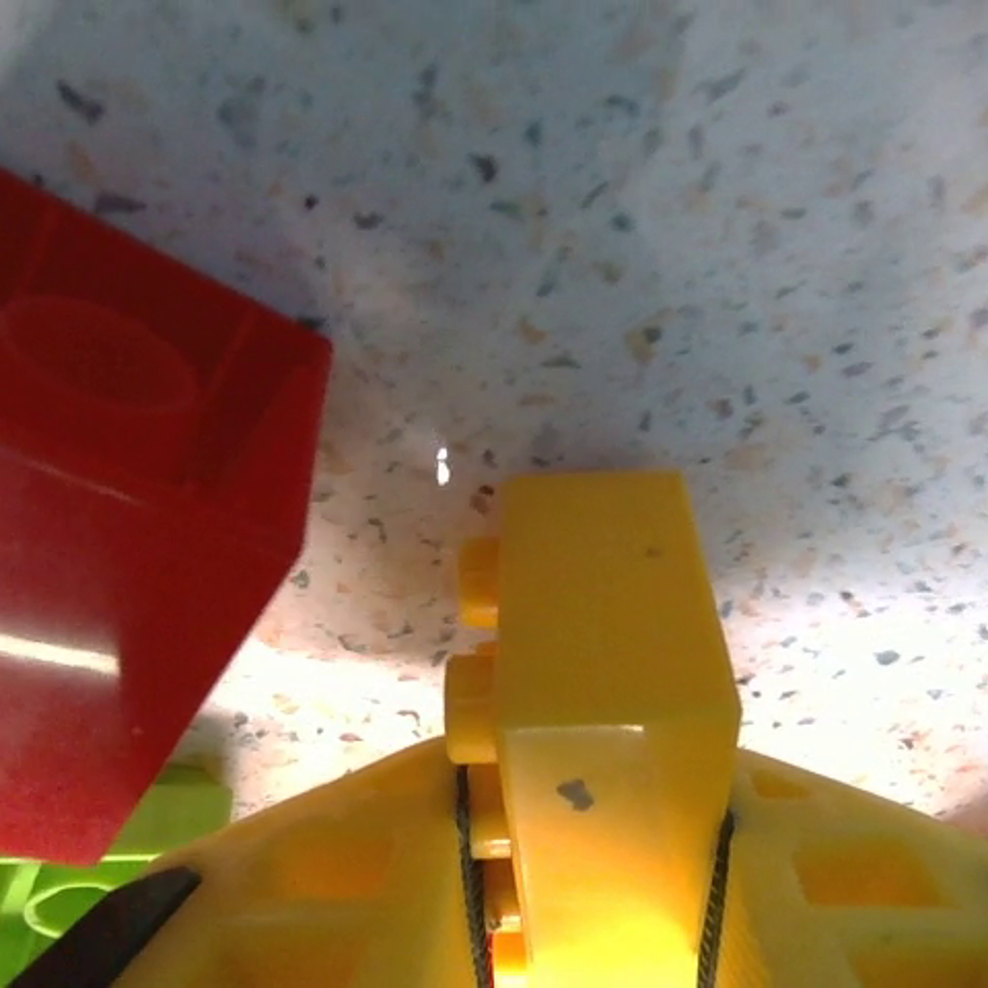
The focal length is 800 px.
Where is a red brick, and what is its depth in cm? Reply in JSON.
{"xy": [101, 597], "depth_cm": 4.9}
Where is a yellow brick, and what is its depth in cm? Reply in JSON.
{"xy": [595, 639], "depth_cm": 7.0}
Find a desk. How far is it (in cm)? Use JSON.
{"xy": [914, 309], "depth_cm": 8.5}
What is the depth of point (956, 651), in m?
0.122
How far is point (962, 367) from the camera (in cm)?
9.1
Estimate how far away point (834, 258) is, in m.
0.080
